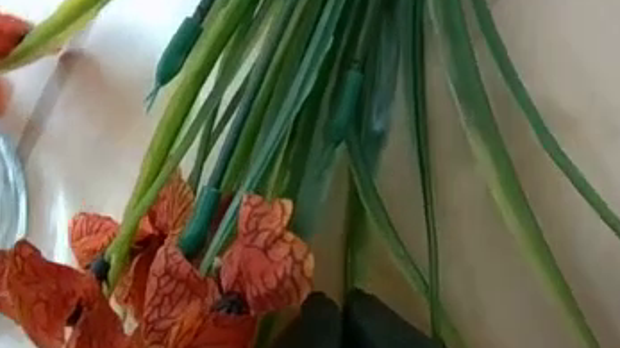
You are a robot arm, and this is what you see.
The range from the camera to the surface at (29,68) is seven inches.
The surface at (333,323) and the surface at (335,100) differ in depth, and the closer of them is the surface at (333,323).
The estimated depth of the surface at (381,225) from the camera is four inches.
Ranking the surface at (204,248) and the surface at (145,109) by depth, the farther comes out as the surface at (145,109).
The z-distance from the camera to the surface at (508,259) is four inches.
The real-world distance between the surface at (145,109) and the surface at (335,100) is approximately two inches.
